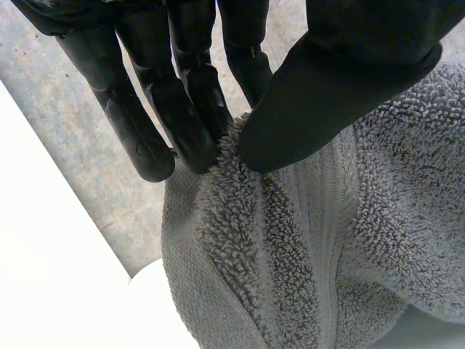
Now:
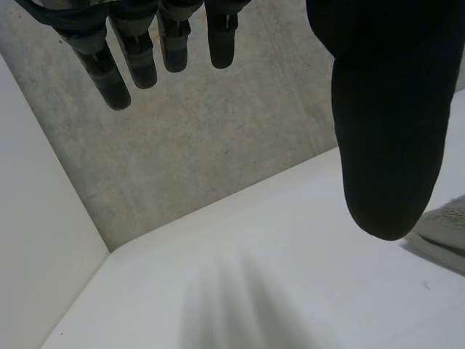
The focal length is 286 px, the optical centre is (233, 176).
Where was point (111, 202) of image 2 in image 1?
[128, 228]
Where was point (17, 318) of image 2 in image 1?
out of view
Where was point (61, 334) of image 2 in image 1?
out of view
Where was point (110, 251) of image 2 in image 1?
[130, 276]
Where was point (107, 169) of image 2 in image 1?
[122, 197]
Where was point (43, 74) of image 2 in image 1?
[52, 109]
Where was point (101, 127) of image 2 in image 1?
[113, 157]
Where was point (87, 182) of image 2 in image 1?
[103, 211]
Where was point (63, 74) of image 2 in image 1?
[72, 107]
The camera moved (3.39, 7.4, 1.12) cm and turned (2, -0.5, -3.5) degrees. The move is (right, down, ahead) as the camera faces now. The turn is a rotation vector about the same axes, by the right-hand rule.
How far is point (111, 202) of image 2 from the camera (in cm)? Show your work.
Match in image 1: (128, 228)
Lens distortion: small
Corrected for the turn = (128, 228) rotated by (-2, 0.5, 3.5) degrees = (127, 232)
Shift in y = 232 - 202 = 30 px
Pixels from centre = 232 - 176 = 56 px
Depth = (focal length * move down - pixels from centre * move ahead) / shift = (286 * 7.4 - 56 * 1.12) / 30 = (2116.4 - 62.72) / 30 = 2053.68 / 30 = 68.5 cm
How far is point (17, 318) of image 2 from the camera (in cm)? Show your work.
Match in image 1: out of view, so can't triangulate
Depth ≈ 37.3 cm
